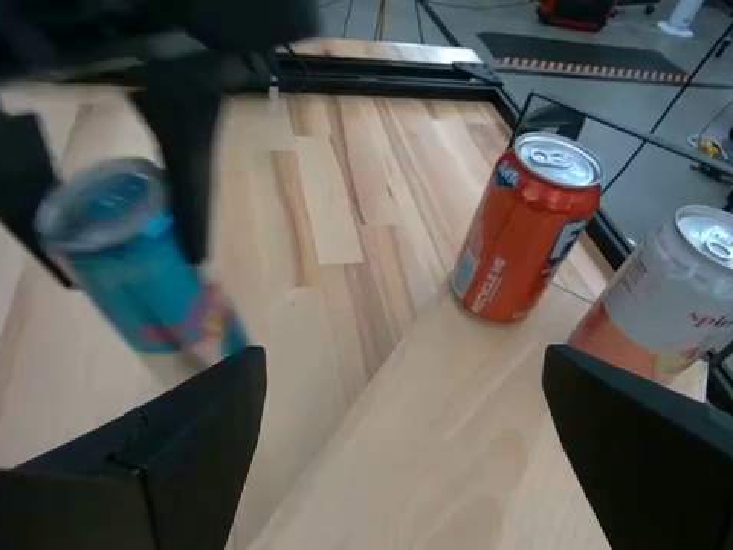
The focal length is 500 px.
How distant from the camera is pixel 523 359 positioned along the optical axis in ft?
1.13

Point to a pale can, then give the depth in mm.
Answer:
(674, 294), 257 mm

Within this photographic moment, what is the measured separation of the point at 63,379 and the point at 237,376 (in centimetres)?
30.0

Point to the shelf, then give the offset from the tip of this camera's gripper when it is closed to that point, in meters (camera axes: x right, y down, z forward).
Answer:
[492,443], offset (0.065, 0.081, 0.185)

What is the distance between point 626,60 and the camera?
11.245 feet

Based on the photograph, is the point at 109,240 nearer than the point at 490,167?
Yes

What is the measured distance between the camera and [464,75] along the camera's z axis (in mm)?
731

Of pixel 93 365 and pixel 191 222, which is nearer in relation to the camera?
pixel 191 222

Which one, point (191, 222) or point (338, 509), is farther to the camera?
point (338, 509)

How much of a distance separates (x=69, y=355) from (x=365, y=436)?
0.21m

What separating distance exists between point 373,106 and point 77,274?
534mm

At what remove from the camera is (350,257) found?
450 mm

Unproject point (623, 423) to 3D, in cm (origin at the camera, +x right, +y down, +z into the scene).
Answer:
(4.1, 2.4, 7.9)

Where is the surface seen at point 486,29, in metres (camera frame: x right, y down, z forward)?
(0.823, -1.681, 3.398)

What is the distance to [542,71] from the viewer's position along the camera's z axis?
304.2cm

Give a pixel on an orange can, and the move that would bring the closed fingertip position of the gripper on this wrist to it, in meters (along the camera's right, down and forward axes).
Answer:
[524, 226], offset (0.083, -0.048, 0.184)

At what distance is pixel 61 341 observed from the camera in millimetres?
344

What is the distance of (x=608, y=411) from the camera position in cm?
8.3

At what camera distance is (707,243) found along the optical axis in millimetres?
257

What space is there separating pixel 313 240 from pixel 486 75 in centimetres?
44.3
